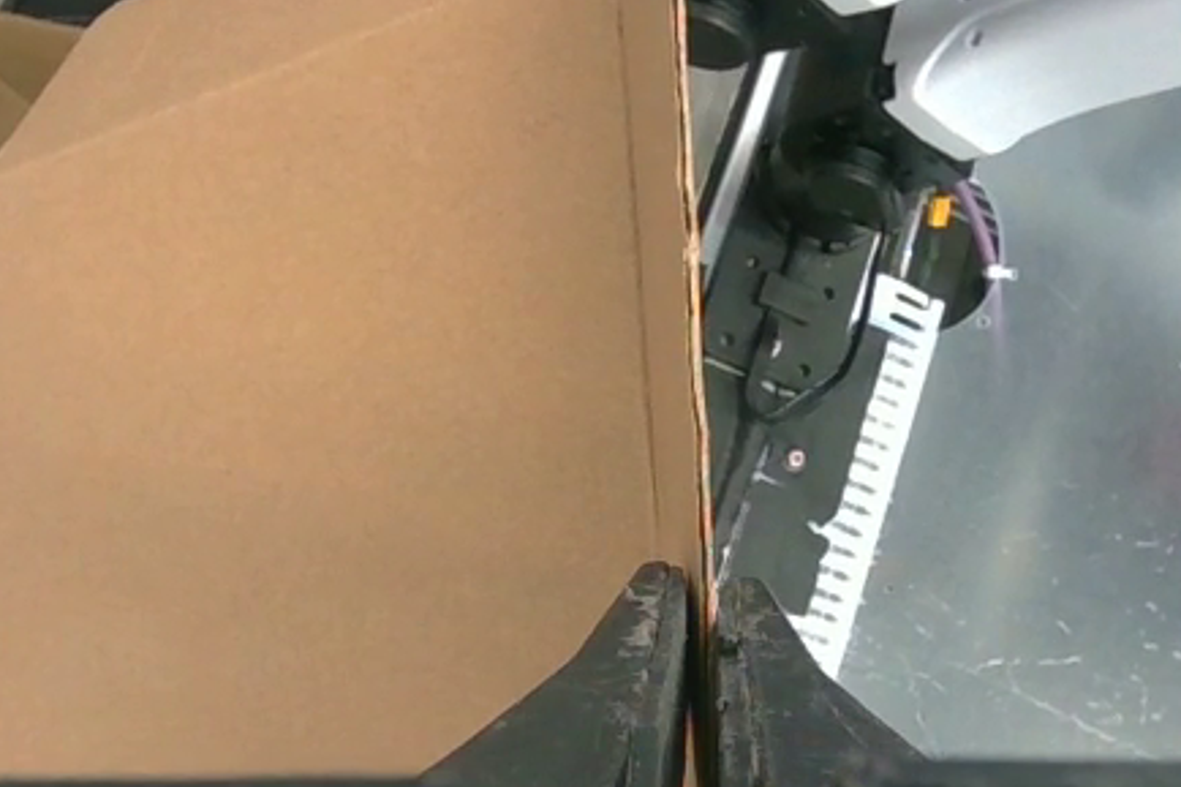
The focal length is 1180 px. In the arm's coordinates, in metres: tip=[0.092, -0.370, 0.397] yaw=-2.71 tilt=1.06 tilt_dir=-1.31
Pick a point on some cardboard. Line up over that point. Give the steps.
Cardboard: pixel (262, 472)
Where the gripper would land: (449, 633)
Offset right in the image ≈ -0.058 m
Offset up in the image ≈ 0.023 m
Image right, in the arm's axes = (cos(yaw), sin(yaw)) = (cos(-2.71), sin(-2.71)) = (-0.908, -0.418)
Image up, in the arm's axes = (-sin(yaw), cos(yaw)) = (0.418, -0.908)
Move = offset right × image right + offset up × image up = -0.058 × (-0.908, -0.418) + 0.023 × (0.418, -0.908) = (0.062, 0.003) m
New position = tip + move = (0.092, -0.370) + (0.062, 0.003) = (0.154, -0.367) m
Length of the move = √(0.062² + 0.003²) = 0.062 m
Lined up to begin with (within 0.02 m)? 0.062 ≥ 0.02, so no
